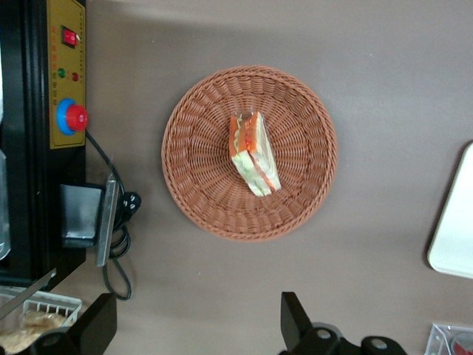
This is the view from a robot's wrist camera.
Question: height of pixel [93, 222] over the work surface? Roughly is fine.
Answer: 67 mm

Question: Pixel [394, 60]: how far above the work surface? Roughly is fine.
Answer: 0 mm

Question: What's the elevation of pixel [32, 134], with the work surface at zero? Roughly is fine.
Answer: 131 mm

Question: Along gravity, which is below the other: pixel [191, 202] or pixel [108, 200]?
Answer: pixel [191, 202]

